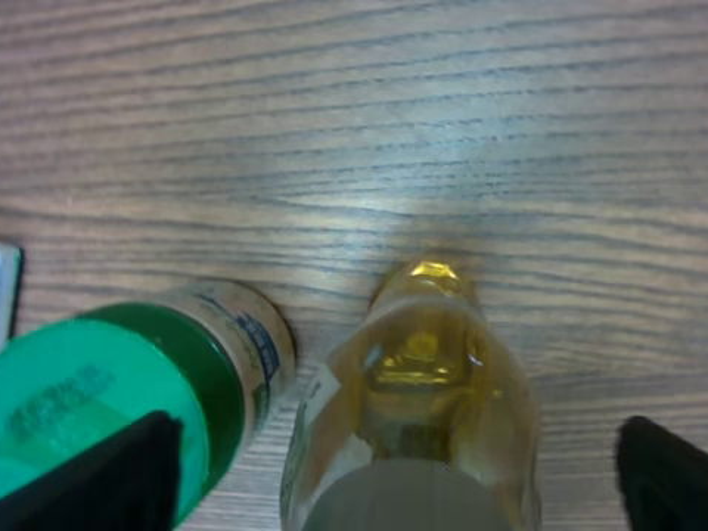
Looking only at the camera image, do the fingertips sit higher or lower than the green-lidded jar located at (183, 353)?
lower

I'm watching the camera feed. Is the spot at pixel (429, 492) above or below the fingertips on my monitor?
below

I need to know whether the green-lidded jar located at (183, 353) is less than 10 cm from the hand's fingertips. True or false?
true

